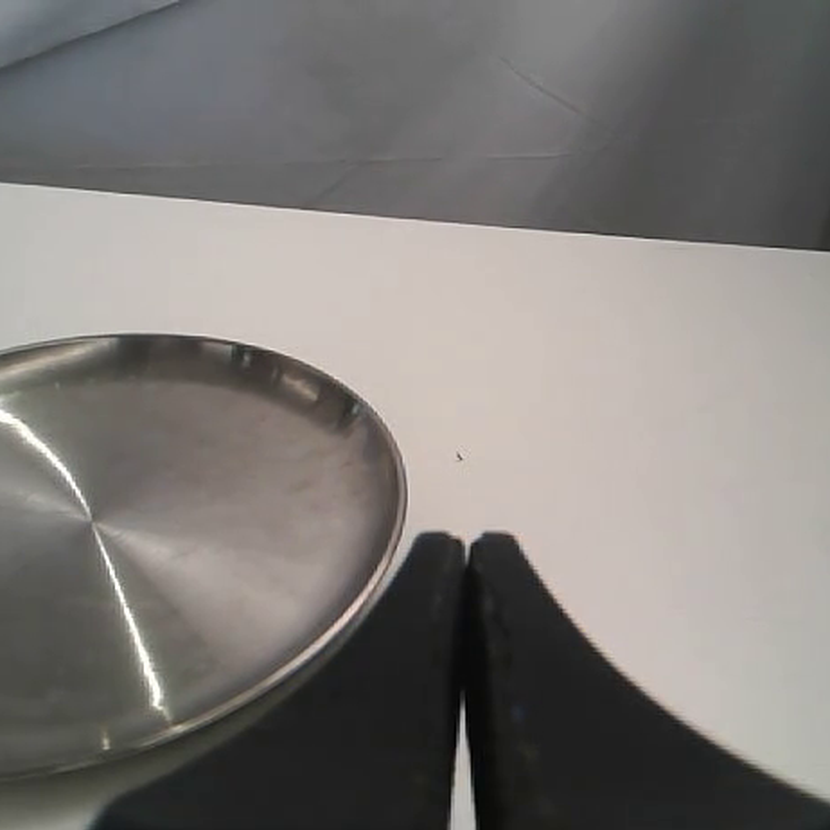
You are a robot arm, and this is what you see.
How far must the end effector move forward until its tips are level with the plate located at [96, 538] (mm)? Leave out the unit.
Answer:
214
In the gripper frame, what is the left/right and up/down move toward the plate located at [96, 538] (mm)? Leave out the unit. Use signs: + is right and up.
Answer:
(-142, -104)
